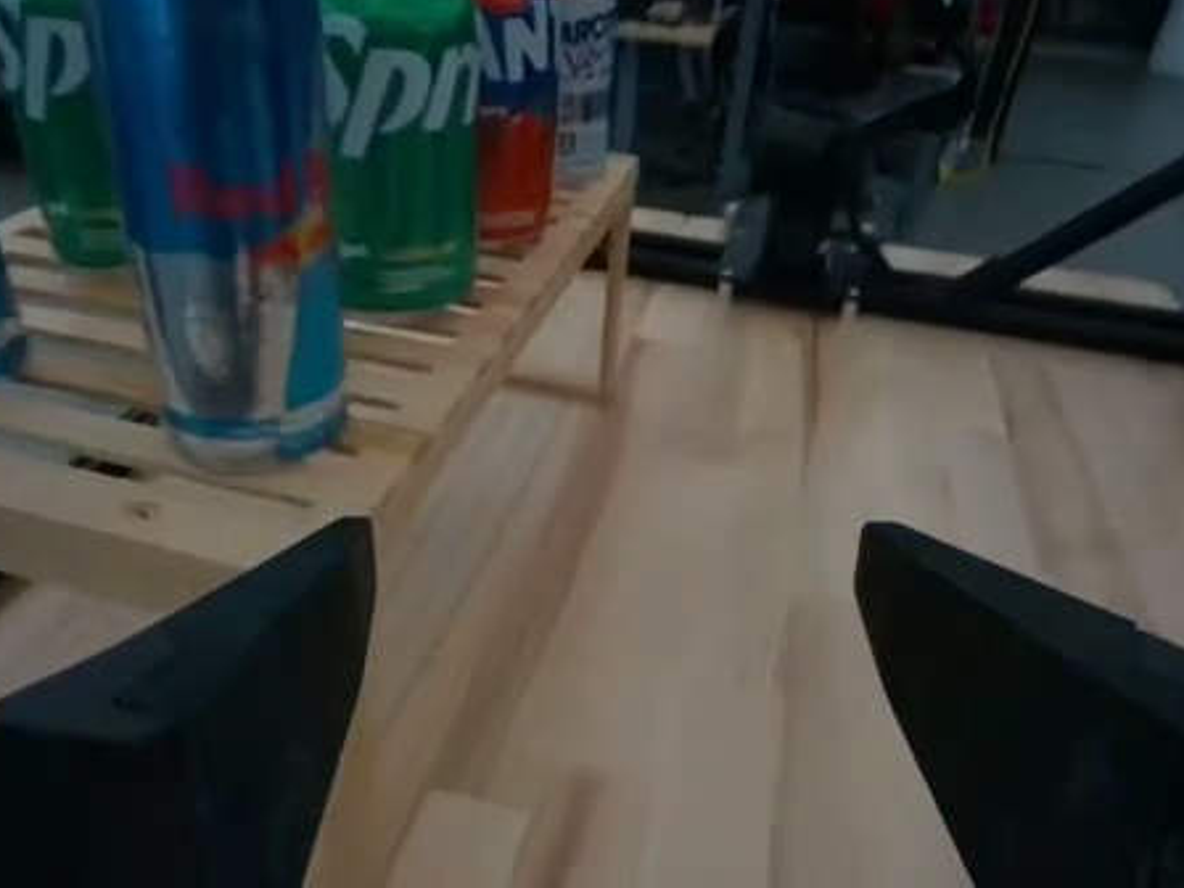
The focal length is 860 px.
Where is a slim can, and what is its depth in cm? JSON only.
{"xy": [199, 1], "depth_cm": 17.2}
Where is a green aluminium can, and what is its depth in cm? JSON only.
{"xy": [400, 14], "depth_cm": 25.7}
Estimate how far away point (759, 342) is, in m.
0.693
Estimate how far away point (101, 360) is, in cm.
28.5
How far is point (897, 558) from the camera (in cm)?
9.9
